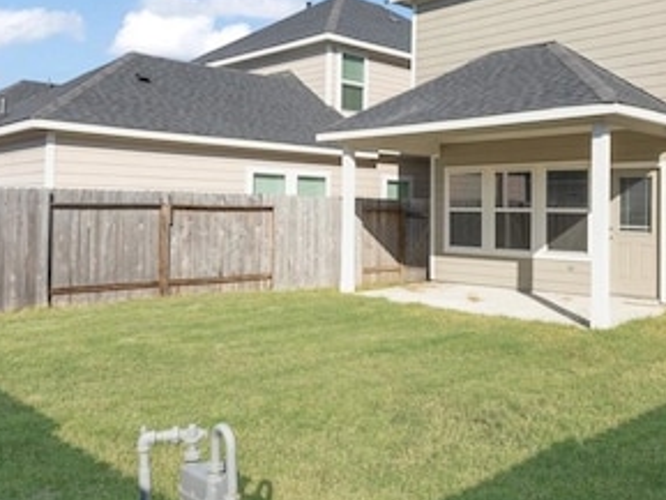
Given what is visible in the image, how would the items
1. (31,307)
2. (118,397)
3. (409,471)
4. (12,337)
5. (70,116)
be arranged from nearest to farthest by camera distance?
(409,471)
(118,397)
(12,337)
(31,307)
(70,116)

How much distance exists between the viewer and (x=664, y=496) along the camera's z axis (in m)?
3.63

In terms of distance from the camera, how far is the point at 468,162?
42.7 feet

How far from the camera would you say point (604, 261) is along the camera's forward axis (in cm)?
878

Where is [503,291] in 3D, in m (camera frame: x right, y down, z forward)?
(2.88, 0.70, 12.17)

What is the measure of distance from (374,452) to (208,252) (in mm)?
8281

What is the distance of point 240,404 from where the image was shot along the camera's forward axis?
5.47 metres

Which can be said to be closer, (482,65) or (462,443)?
(462,443)

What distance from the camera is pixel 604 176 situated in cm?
876

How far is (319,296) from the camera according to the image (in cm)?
1188

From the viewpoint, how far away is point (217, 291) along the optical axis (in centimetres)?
1228

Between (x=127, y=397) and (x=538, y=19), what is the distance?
9.28 metres

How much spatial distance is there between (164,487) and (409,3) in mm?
11676

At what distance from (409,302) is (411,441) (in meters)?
6.47

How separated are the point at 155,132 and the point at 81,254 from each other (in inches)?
155

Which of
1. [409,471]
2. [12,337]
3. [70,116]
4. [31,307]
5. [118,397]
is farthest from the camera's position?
[70,116]

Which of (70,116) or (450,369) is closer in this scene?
(450,369)

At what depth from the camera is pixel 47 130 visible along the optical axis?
526 inches

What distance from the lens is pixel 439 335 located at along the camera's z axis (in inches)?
329

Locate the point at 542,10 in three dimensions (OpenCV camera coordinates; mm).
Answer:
(3447, -3933, 11727)

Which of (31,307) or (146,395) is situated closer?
(146,395)

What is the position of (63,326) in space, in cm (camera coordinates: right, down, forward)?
(-328, 92, 914)

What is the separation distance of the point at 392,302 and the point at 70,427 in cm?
660
